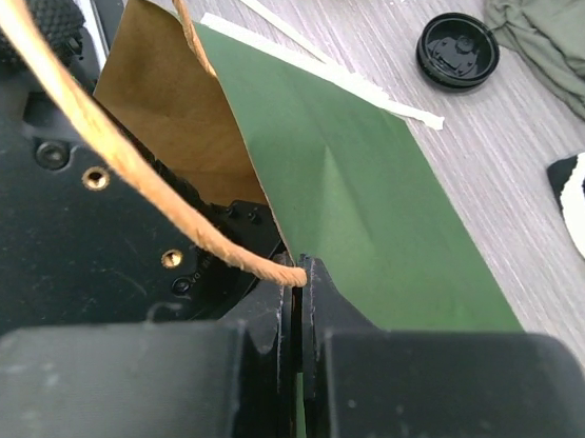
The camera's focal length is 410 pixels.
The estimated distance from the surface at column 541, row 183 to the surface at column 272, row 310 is 17 in.
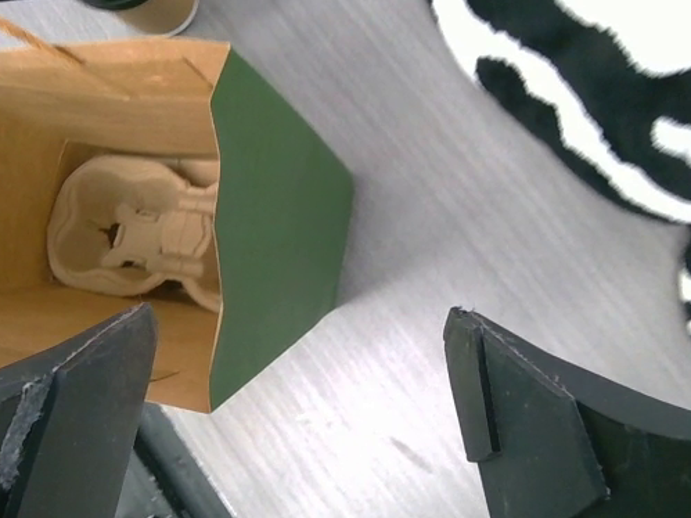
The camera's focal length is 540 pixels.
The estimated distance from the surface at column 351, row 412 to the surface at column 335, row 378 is 1 in.
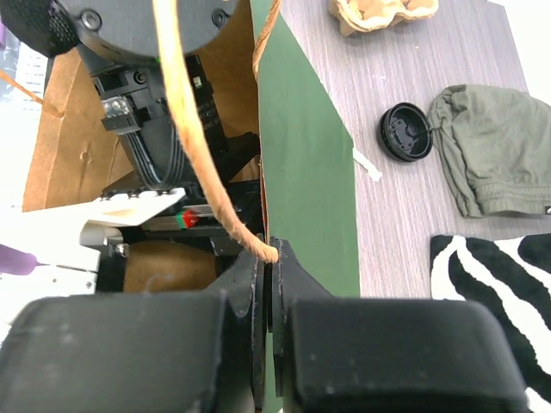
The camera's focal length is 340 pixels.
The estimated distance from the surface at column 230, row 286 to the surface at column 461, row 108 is 23 in.
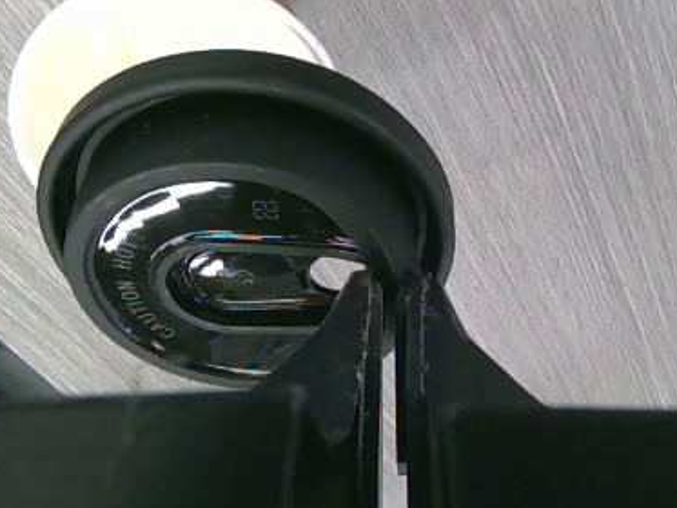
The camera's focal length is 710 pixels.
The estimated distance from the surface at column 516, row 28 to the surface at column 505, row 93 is 1 in.
